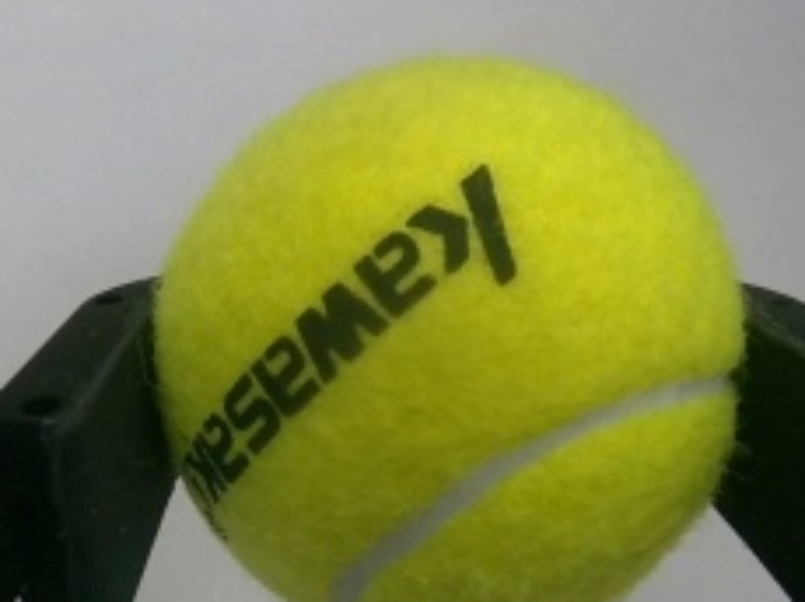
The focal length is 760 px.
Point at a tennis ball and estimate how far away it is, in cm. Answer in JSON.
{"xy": [449, 302], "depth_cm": 7.2}
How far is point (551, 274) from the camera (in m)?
0.072
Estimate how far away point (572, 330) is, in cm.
7.2
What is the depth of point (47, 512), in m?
0.078
